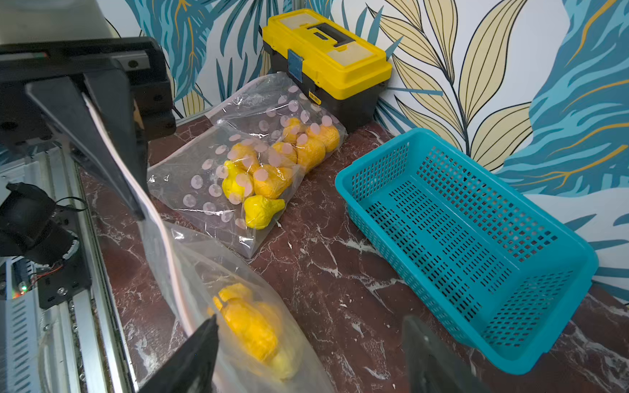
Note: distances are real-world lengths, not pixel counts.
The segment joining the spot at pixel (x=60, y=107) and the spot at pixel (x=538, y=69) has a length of 604 mm.
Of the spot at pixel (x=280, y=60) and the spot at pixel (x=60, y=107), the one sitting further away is the spot at pixel (x=280, y=60).
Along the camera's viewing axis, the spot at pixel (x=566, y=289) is 352 mm out.
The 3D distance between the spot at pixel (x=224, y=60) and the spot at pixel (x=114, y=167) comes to 727 mm.
